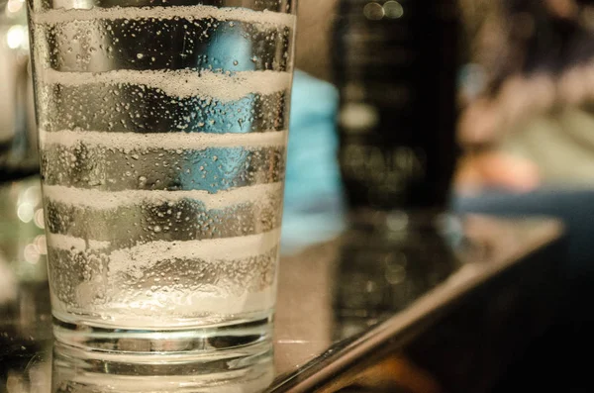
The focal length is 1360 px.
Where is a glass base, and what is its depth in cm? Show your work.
Location: (168, 342)
Endpoints: (53, 336), (269, 343)
Apparent span = sqrt((269 - 53)^2 + (343 - 336)^2) = 216 px
True span ≈ 6.0 cm
Distance from the camera = focal length * true span / apparent span = 1360 * 6.0 / 216 = 37.8 cm
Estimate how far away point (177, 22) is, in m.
0.36
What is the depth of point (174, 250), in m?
0.37
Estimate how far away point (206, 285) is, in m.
0.37
